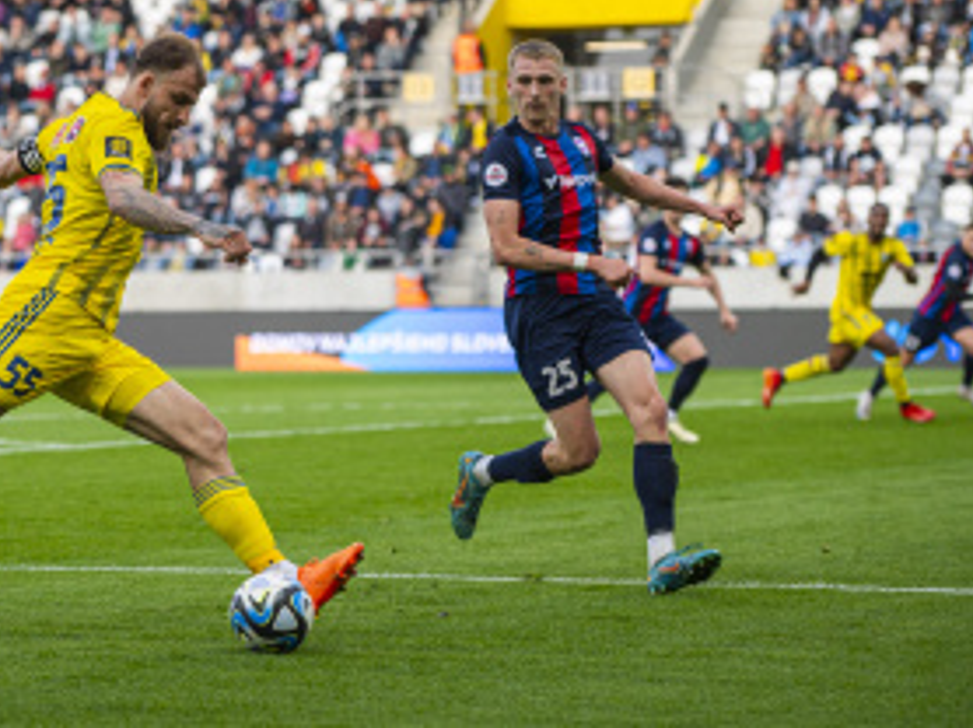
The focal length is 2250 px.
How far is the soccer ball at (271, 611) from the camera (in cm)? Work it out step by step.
Endpoints: (227, 611), (316, 611)
Actual size ≈ 30.7 cm
Size in the image = 316 − 227 = 89 px
Distance from the camera = focal length × actual size / size in the image = 2250 × 30.7 / 89 = 776.1 cm
